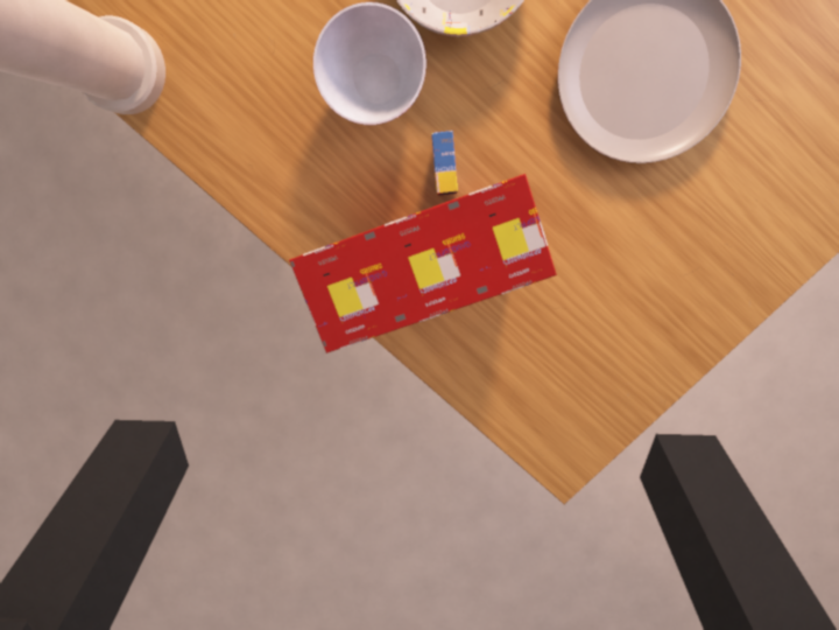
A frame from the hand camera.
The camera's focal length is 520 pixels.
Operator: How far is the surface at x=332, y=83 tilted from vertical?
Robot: around 27 degrees
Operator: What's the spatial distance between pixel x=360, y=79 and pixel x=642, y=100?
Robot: around 11in
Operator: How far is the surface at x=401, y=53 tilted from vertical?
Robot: around 35 degrees
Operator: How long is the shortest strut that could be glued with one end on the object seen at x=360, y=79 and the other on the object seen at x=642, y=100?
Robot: around 5in
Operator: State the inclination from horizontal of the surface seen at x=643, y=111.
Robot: around 0 degrees
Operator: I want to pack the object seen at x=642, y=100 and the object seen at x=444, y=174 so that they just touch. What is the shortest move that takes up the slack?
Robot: around 4in
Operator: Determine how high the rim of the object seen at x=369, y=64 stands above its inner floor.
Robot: around 2in
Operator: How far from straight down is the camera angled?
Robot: around 12 degrees
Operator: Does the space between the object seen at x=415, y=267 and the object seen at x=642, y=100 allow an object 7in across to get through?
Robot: no
